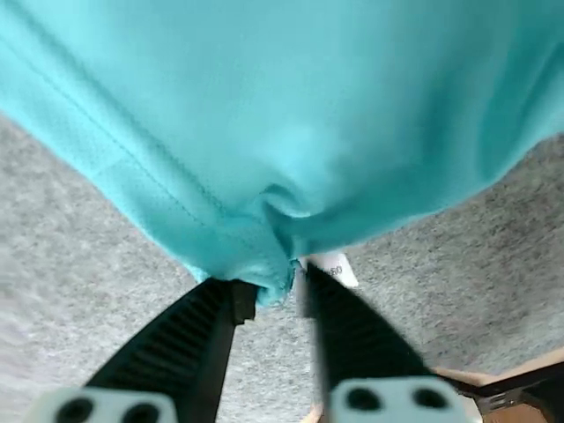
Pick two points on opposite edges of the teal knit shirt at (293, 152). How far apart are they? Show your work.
Real size ≈ 13.4 cm
Endpoints: (54, 152), (526, 152)
Apparent size = 526 − 54 = 472 px
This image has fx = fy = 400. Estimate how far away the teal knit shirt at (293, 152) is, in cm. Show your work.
Distance = focal length × real size / apparent size = 400 × 13.4 / 472 = 11.4 cm
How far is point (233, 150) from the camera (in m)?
0.111
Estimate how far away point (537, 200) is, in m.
0.148
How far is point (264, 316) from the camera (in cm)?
17.2
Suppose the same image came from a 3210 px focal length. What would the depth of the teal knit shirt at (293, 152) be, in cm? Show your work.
Distance = focal length × real size / apparent size = 3210 × 13.4 / 472 = 91.1 cm
